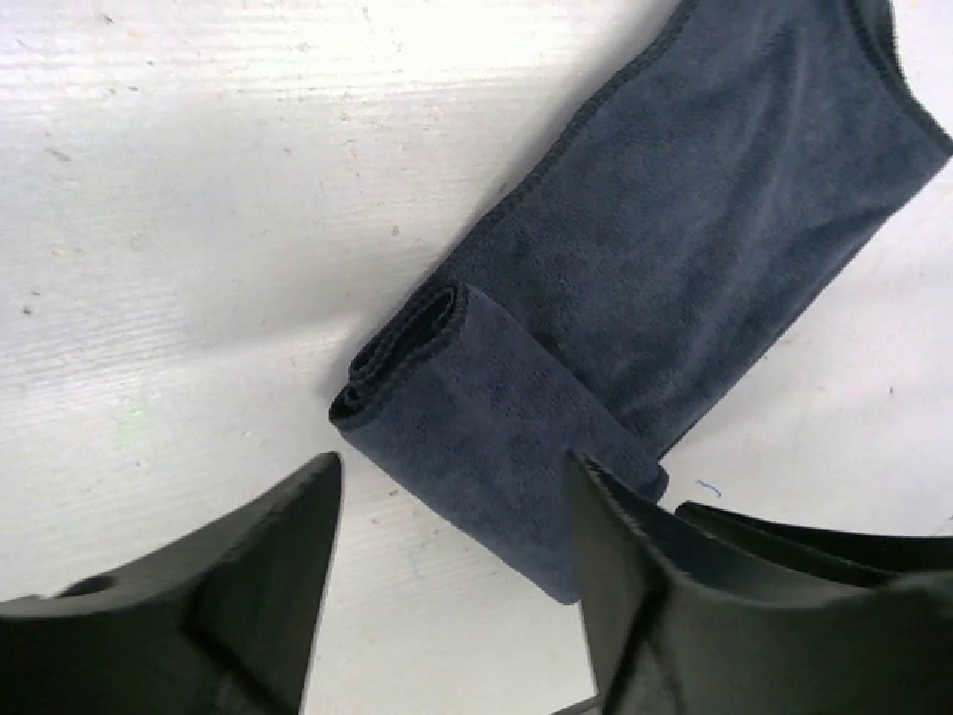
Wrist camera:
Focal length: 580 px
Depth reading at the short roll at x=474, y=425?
Approximately 8.6 inches.
